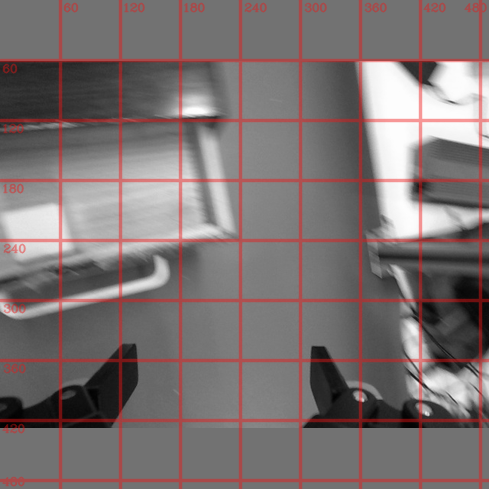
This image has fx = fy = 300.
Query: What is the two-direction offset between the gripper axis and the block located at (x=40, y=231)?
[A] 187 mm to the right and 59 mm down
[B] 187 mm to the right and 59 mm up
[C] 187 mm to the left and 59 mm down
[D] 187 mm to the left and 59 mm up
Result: D
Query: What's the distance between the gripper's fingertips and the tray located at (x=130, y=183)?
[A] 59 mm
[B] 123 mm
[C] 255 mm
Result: C
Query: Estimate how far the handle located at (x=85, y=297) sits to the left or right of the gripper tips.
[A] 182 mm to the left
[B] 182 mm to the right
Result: A
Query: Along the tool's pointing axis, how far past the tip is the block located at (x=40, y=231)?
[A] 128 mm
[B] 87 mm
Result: A
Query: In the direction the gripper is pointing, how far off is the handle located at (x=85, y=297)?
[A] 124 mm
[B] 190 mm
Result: B
